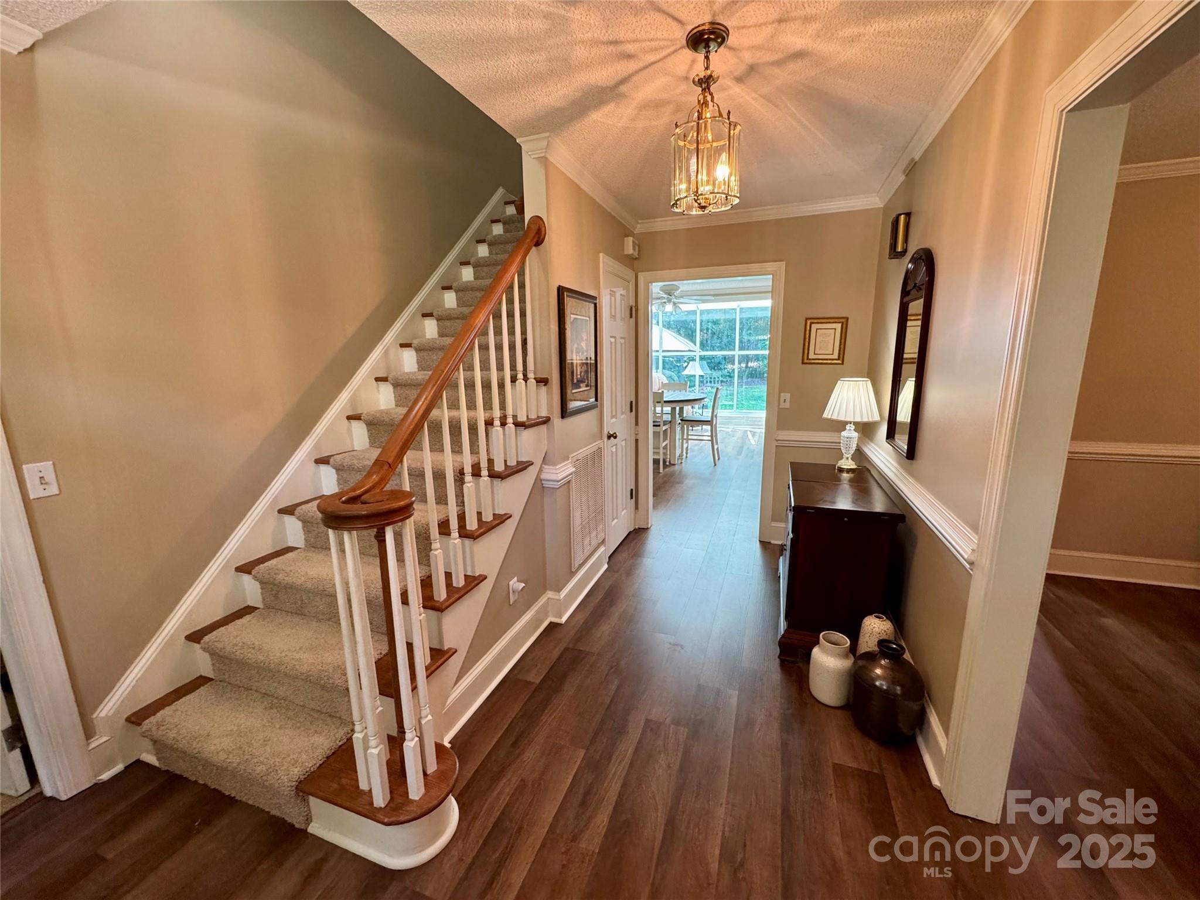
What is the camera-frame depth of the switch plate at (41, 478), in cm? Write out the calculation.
Edges: (37, 462), (45, 498)
Actual size across the line of sight ≈ 12.3 cm
Apparent size = √((45 - 37)² + (498 - 462)²) = 37 px
Focal length ≈ 490 px
Distance from the camera = focal length · actual size / apparent size = 490 · 12.3 / 37 = 162.9 cm
